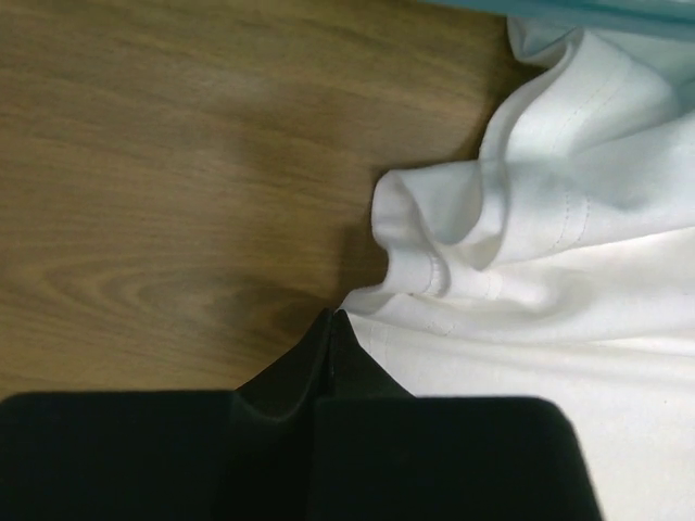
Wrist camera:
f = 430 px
**Does the camera see the point at 613,338 from a shorter distance than the point at 636,96?**
no

**I need to know if the point at 387,192 is closer than 6 centimeters to the camera.**
no

**How far from the camera would you say the point at 115,94 is?**
roughly 12.5 centimeters

**how far away is the point at 113,30 from the point at 365,217**
roughly 9.3 centimeters

**Report the depth value at the point at 113,30.**
roughly 12.1 centimeters

**Quick one: depth of the point at 365,217?**
roughly 14.6 centimeters

**what is distance of the point at 644,219 to the camera**
roughly 12.6 centimeters

